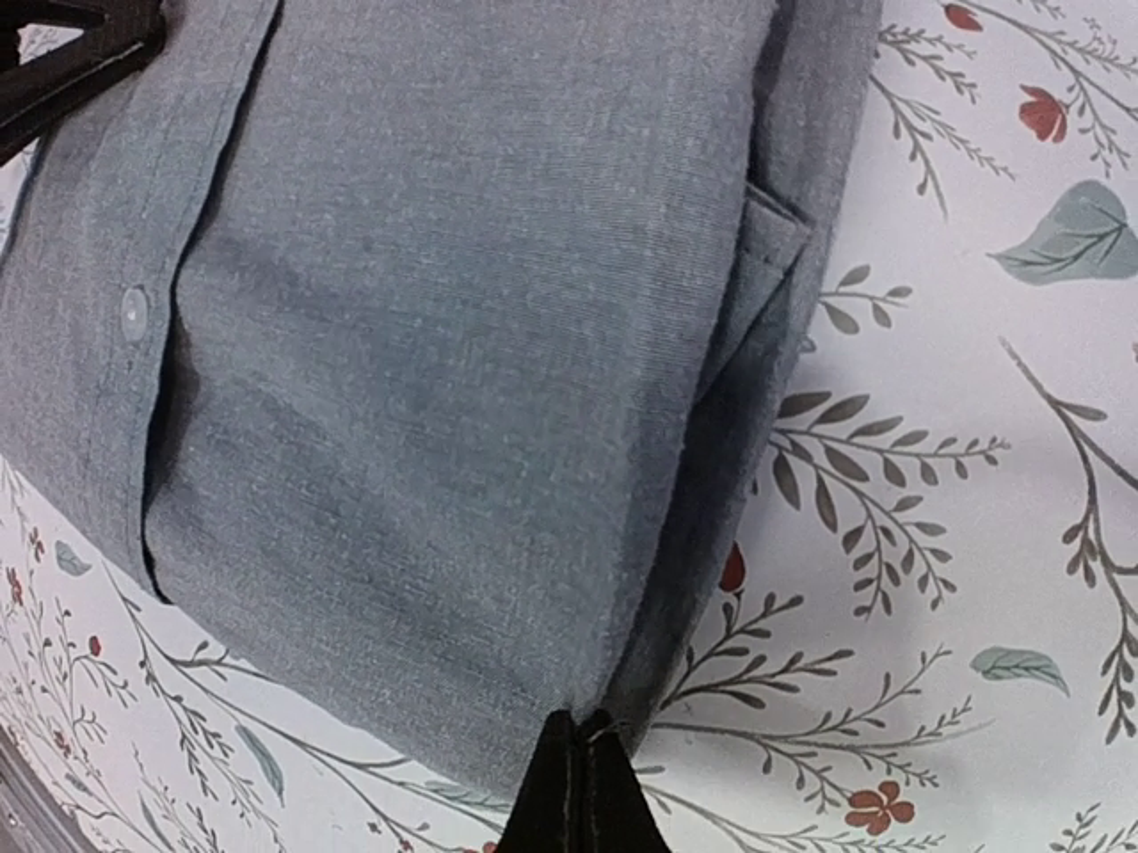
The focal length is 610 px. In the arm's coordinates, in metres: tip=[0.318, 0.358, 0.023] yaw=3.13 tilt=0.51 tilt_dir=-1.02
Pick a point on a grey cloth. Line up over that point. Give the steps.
Grey cloth: pixel (404, 306)
Going straight down, the gripper lands at: (602, 695)
Gap right in the picture ≈ -0.026 m
Gap up in the picture ≈ 0.072 m
Picture right, in the arm's axes = (cos(yaw), sin(yaw)) = (cos(3.13), sin(3.13)) = (-1.000, 0.012)
Picture up, in the arm's axes = (-sin(yaw), cos(yaw)) = (-0.012, -1.000)
Move = gap right × picture right + gap up × picture up = -0.026 × (-1.000, 0.012) + 0.072 × (-0.012, -1.000) = (0.025, -0.072) m
Target = tip + move = (0.318, 0.358) + (0.025, -0.072) = (0.343, 0.286) m
Distance to move = √(0.025² + (-0.072)²) = 0.076 m
Lined up before the move (within 0.02 m)? 0.076 ≥ 0.02, so no
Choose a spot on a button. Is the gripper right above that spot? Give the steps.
Button: pixel (136, 311)
Going straight down, the gripper lands at: (602, 695)
Gap right in the picture ≈ -0.099 m
Gap up in the picture ≈ 0.080 m
Picture right, in the arm's axes = (cos(yaw), sin(yaw)) = (cos(3.13), sin(3.13)) = (-1.000, 0.012)
Picture up, in the arm's axes = (-sin(yaw), cos(yaw)) = (-0.012, -1.000)
Move = gap right × picture right + gap up × picture up = -0.099 × (-1.000, 0.012) + 0.080 × (-0.012, -1.000) = (0.098, -0.081) m
Target = tip + move = (0.318, 0.358) + (0.098, -0.081) = (0.416, 0.277) m
Distance to move = √(0.098² + (-0.081)²) = 0.127 m
Lined up (within 0.02 m)? 0.127 ≥ 0.02, so no
